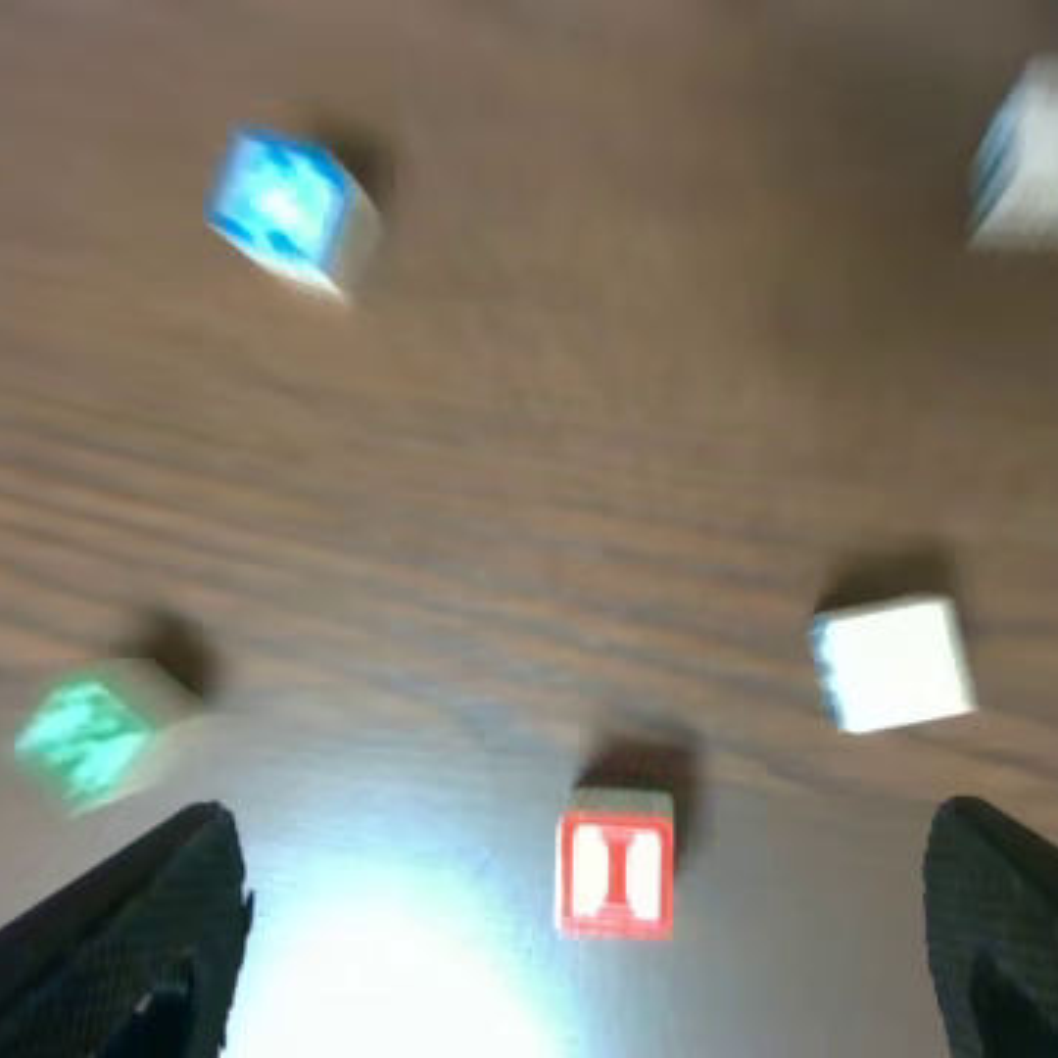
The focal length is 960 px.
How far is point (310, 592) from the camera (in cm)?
29.2
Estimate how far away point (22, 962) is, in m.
0.067
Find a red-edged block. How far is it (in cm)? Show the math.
Pixel: (615, 824)
Endpoints: (560, 862), (672, 867)
Span in the image = √((672 − 560)² + (867 − 862)²) = 112 px
Real span ≈ 2.9 cm
Depth = focal length × real span ÷ span in the image = 960 × 2.9 ÷ 112 = 24.9 cm
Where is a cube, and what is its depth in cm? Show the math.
Pixel: (289, 207)
Endpoints: (265, 268), (325, 147)
Span in the image = √((325 − 265)² + (268 − 147)²) = 135 px
Real span ≈ 3.8 cm
Depth = focal length × real span ÷ span in the image = 960 × 3.8 ÷ 135 = 27.0 cm
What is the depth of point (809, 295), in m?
0.281
